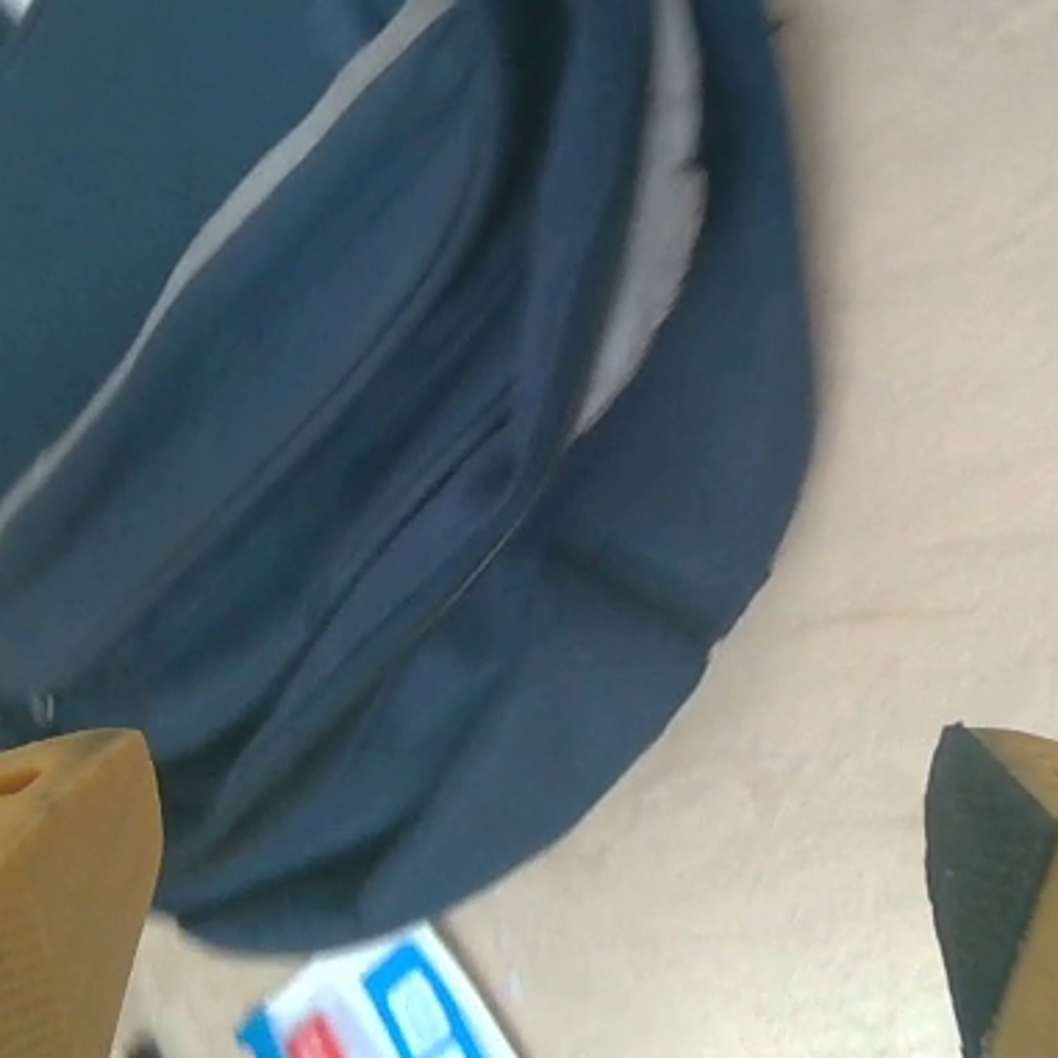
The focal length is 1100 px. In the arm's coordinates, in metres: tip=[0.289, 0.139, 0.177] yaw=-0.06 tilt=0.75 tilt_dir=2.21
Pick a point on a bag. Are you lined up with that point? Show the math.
Bag: at (262, 156)
Where the gripper would land if it went straight down: (946, 598)
Gap right in the picture ≈ -0.125 m
Gap up in the picture ≈ 0.097 m
Picture right, in the arm's axes = (cos(yaw), sin(yaw)) = (cos(-0.06), sin(-0.06)) = (0.998, -0.060)
Picture up, in the arm's axes = (-sin(yaw), cos(yaw)) = (0.060, 0.998)
Move = gap right × picture right + gap up × picture up = -0.125 × (0.998, -0.060) + 0.097 × (0.060, 0.998) = (-0.119, 0.104) m
New position = tip + move = (0.289, 0.139) + (-0.119, 0.104) = (0.170, 0.243) m
Length of the move = √((-0.119)² + 0.104²) = 0.158 m
Lined up (within 0.02 m)? 0.158 ≥ 0.02, so no
